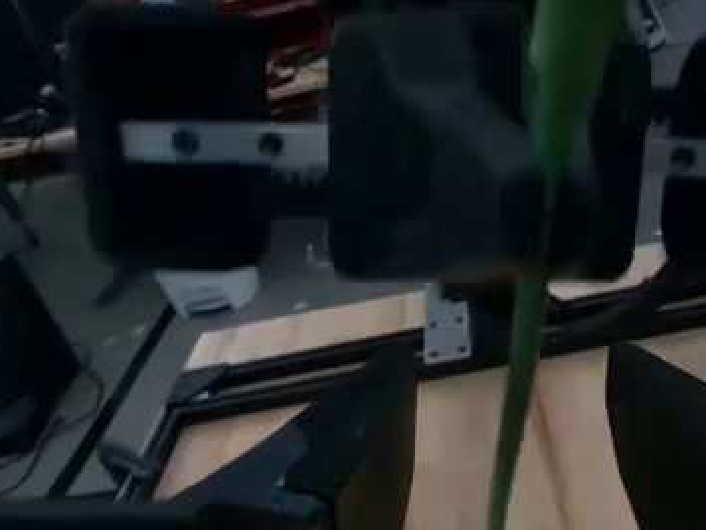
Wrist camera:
From the lens, the spot at pixel (x=16, y=216) is about 4.22 meters away.
The spot at pixel (x=107, y=461) sits 0.70 meters from the camera.
The z-distance from the camera to the spot at pixel (x=477, y=384) is 0.66 meters.
